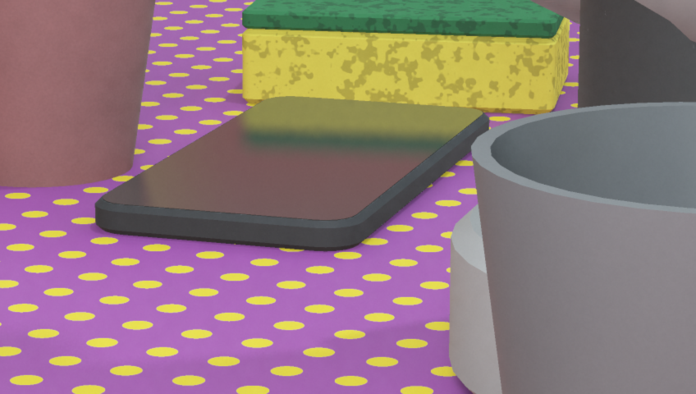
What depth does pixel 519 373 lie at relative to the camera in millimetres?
404

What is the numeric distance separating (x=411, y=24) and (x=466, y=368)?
0.993 feet

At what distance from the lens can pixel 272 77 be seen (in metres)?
0.857

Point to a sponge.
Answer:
[407, 52]

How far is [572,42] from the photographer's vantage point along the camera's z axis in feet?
3.196

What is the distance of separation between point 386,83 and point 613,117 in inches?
16.17

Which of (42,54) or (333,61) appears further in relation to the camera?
(333,61)

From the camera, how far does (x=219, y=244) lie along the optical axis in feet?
2.258

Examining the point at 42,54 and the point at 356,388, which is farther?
the point at 42,54

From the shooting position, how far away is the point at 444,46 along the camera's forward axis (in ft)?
2.776

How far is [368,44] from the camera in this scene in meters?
0.850

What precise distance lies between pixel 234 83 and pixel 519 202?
0.511 metres

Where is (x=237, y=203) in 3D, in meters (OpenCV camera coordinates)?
(-0.029, 0.002, 0.696)

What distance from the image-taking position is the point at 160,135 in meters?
0.815

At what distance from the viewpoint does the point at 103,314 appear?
624 millimetres

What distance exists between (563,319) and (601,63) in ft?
0.540

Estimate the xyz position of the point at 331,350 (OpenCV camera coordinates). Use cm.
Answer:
(-0.4, 3.4, 59.8)

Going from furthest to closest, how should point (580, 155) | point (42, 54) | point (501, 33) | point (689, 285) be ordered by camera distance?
point (501, 33) → point (42, 54) → point (580, 155) → point (689, 285)
